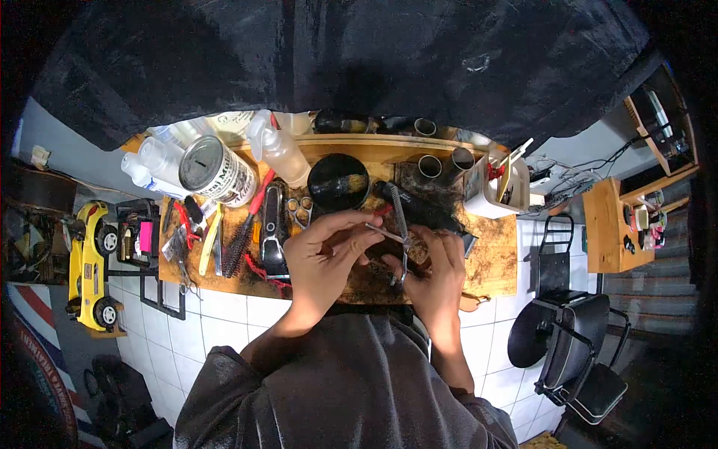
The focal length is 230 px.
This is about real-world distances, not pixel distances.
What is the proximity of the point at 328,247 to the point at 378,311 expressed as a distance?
0.583ft

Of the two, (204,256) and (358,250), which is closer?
(358,250)

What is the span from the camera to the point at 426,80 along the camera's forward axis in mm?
331

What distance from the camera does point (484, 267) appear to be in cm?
37.8

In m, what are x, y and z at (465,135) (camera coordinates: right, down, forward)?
(0.203, -0.174, 0.361)

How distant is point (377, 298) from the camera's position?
37.8 cm

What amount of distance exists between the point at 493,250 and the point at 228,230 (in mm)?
508

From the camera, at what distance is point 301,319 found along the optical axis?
234 mm

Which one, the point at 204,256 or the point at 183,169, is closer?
the point at 183,169

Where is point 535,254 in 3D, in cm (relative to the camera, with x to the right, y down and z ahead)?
(121.2, 16.4, 118.6)

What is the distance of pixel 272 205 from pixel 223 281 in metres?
0.183

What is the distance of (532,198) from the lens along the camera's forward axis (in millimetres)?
718

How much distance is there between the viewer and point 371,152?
399 millimetres

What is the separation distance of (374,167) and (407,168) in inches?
2.37

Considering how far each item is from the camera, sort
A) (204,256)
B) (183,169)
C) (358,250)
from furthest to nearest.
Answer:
(204,256) → (183,169) → (358,250)

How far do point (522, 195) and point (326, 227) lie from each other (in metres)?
0.327

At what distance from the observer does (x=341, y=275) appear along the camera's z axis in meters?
0.224

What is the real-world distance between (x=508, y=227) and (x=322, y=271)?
0.378 meters

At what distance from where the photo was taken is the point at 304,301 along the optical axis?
8.79 inches

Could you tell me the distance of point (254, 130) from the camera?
0.699 feet

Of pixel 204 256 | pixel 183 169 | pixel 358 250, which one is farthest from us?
pixel 204 256

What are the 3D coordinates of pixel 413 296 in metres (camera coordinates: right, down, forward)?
(0.072, 0.081, 0.267)
